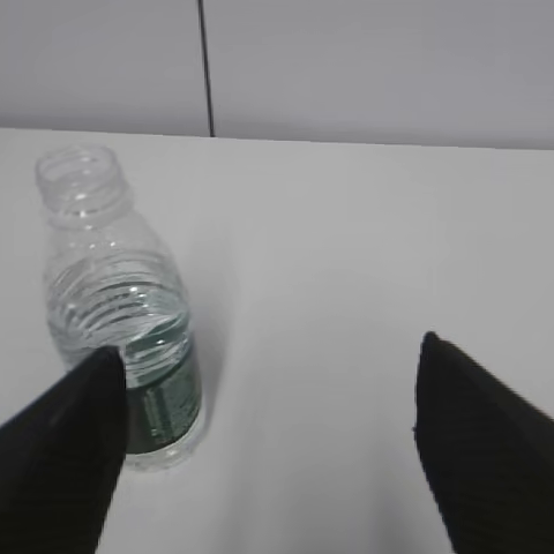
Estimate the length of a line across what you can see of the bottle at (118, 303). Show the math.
Actual size ≈ 5.7 cm
Edges: (49, 331), (180, 280)
Apparent size = sqrt((180 - 49)^2 + (331 - 280)^2) = 141 px
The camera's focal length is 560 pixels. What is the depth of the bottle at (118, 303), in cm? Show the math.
Depth = focal length * actual size / apparent size = 560 * 5.7 / 141 = 22.6 cm
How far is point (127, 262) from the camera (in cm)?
22.5
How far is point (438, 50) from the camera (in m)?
0.498
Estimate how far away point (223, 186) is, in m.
0.487
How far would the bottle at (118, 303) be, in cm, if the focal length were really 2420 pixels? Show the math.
Depth = focal length * actual size / apparent size = 2420 * 5.7 / 141 = 97.8 cm
